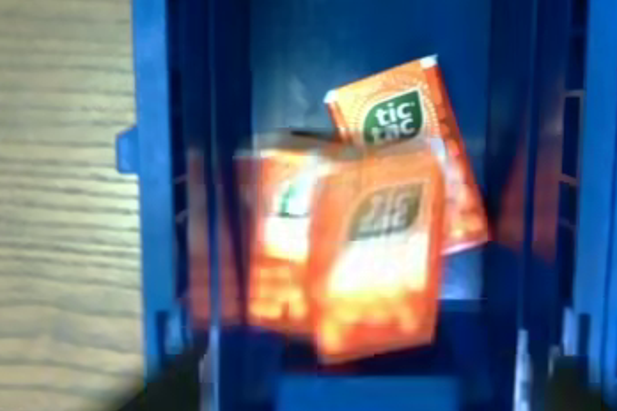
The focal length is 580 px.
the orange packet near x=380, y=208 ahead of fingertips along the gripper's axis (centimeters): 6
